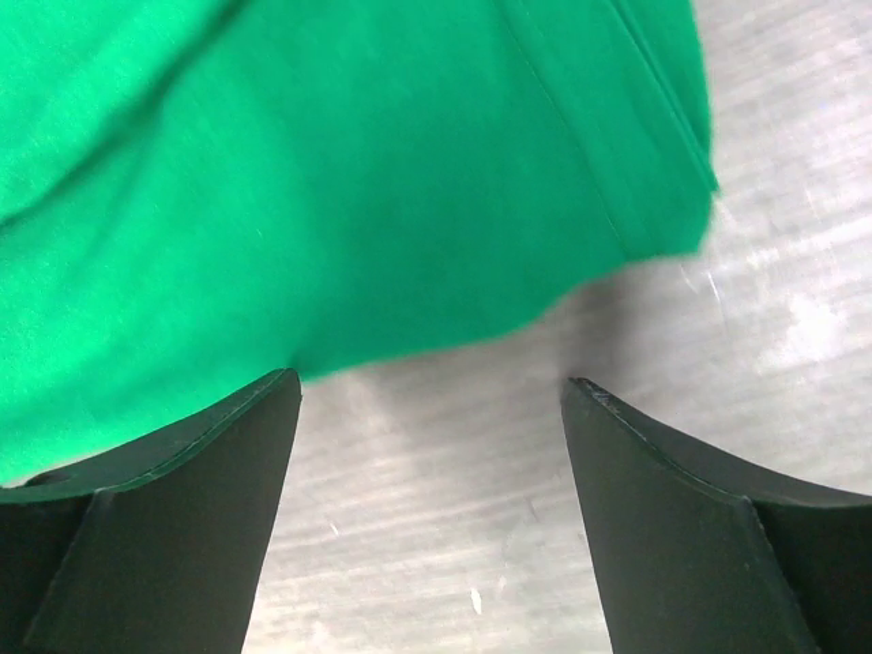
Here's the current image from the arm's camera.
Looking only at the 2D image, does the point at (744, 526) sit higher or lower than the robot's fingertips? Lower
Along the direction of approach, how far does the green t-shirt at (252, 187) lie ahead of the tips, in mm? Roughly 48 mm
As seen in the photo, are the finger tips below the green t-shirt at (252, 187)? Yes
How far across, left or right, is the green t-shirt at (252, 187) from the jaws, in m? 0.051 m to the left
